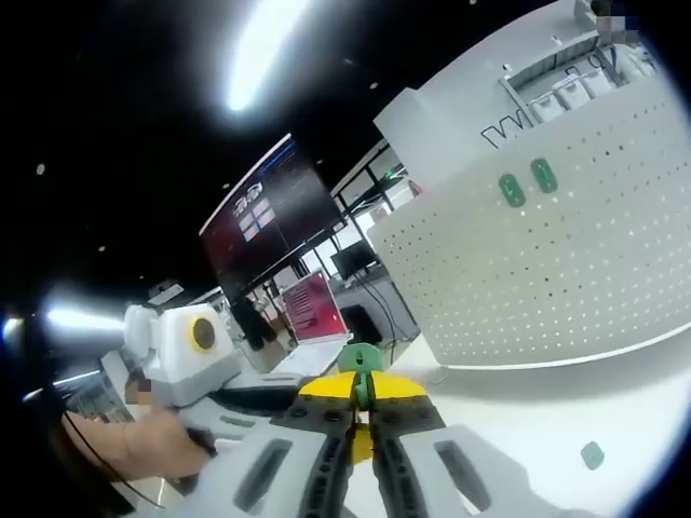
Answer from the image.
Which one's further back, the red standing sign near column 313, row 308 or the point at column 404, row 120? The point at column 404, row 120 lies farther out.
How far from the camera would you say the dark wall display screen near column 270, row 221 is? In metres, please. Roughly 0.682m from the viewpoint.
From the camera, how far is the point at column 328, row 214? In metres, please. The camera is 0.619m from the point at column 328, row 214.
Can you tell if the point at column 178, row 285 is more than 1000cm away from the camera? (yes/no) No.
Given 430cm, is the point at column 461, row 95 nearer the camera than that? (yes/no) Yes.
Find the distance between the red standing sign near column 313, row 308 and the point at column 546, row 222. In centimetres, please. Roughly 74.2cm.
